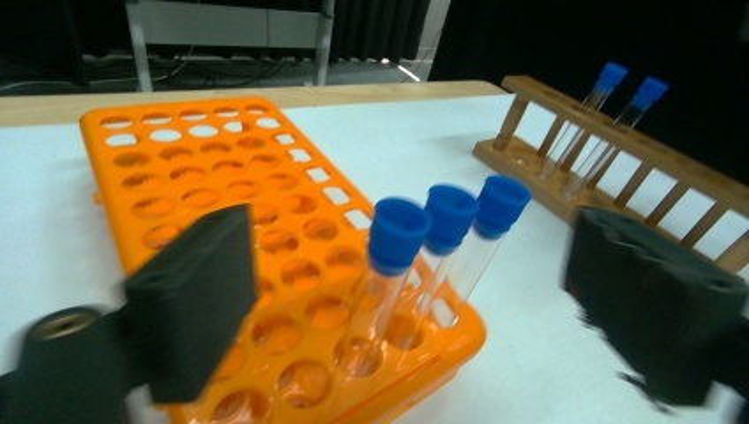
Would the blue screw cap near 506,196 be left of centre in a horizontally flipped copy of this image? Return JSON. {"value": "yes"}
Laying a cloth over one half of the frame, left or right, which half leaves the part of the orange rack near 193,158 covered? Return JSON. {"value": "left"}
Would swinging the camera right bring the blue screw cap near 506,196 closer to the middle of the image? Return JSON. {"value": "yes"}
Is a right pan the correct fix for the wooden rack near 506,152 being off-centre? Return JSON. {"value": "yes"}
